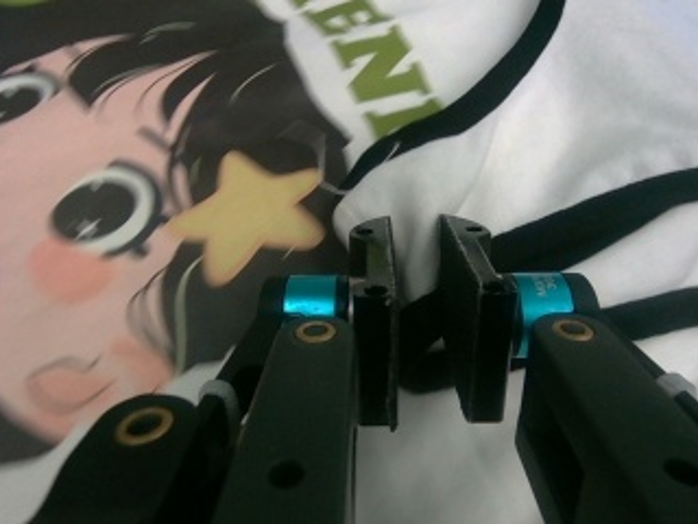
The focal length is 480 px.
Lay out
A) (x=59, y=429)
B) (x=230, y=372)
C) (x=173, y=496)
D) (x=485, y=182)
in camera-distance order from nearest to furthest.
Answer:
1. (x=173, y=496)
2. (x=230, y=372)
3. (x=59, y=429)
4. (x=485, y=182)

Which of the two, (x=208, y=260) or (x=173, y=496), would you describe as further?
(x=208, y=260)

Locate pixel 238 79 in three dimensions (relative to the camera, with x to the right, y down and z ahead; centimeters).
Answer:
(-3.1, -5.2, 13.7)

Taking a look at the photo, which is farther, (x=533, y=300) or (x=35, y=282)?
(x=35, y=282)

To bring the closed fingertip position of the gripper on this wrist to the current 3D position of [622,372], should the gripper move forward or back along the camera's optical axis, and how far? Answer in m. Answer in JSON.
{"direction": "back", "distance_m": 0.052}

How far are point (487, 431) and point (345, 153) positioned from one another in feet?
0.255

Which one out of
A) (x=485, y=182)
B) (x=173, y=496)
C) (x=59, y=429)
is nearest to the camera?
(x=173, y=496)

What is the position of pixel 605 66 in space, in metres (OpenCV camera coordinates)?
(0.089, -0.068, 0.160)

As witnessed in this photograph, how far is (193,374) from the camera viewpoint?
10.0 centimetres

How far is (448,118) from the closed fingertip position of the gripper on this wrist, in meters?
0.055

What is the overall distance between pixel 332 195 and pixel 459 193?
32 millimetres

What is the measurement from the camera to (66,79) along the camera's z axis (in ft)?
0.437

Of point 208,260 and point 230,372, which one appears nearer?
point 230,372

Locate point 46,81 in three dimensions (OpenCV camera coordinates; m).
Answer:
(-0.083, -0.049, 0.132)

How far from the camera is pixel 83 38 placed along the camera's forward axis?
141 millimetres

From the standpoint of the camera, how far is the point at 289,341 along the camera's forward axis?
70 millimetres

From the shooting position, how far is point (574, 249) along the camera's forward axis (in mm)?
103

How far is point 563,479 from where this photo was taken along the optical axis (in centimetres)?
6.2

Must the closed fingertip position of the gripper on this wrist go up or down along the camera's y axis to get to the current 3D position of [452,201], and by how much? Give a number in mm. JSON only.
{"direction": "up", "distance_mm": 20}

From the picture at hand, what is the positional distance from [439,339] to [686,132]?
0.382ft

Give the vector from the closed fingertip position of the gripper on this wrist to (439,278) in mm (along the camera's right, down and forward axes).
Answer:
(6, -3, -14)

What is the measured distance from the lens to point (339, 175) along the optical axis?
0.126 m

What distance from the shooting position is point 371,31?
0.498 feet

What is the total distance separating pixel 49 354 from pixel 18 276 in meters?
0.021

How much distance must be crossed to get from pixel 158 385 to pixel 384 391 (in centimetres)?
4.9

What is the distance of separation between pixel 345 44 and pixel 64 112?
0.082 metres

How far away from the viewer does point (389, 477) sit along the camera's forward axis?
0.095 metres
